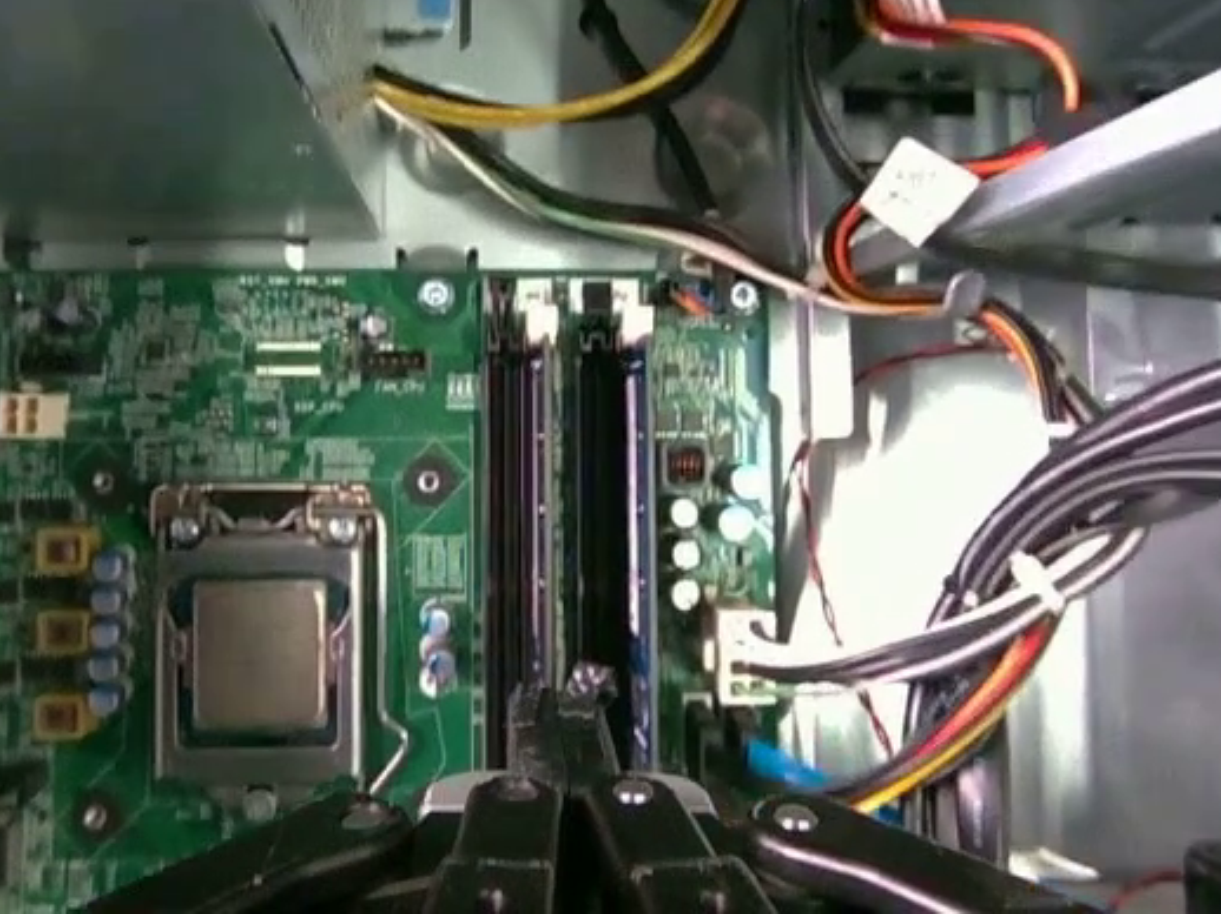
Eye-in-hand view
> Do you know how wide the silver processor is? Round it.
It's about 3 cm across.
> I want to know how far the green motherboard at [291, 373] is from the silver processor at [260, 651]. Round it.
Somewhere around 6 cm.
